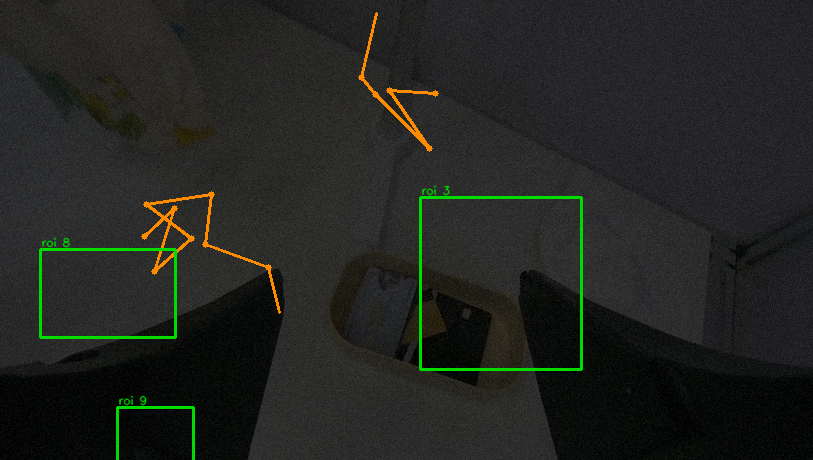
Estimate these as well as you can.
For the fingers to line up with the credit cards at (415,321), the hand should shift 0.5 inches to the right.
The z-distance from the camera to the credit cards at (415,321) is 16.0 inches.
